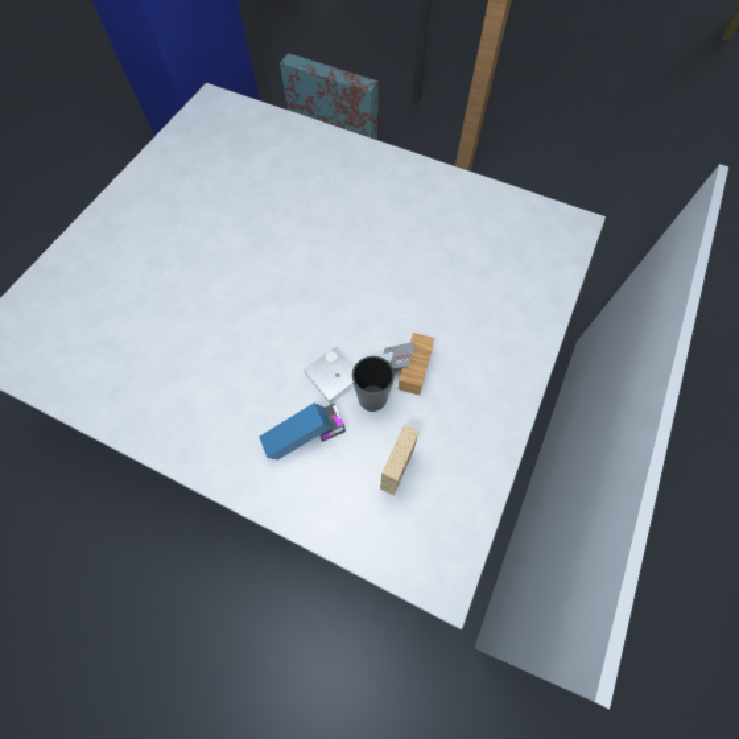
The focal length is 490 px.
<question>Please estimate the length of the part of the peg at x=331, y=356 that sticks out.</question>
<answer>7 mm.</answer>
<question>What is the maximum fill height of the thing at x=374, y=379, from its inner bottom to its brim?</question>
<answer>124 mm.</answer>
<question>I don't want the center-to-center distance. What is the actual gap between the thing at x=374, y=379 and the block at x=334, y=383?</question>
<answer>12 mm.</answer>
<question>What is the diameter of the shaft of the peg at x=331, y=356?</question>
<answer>27 mm.</answer>
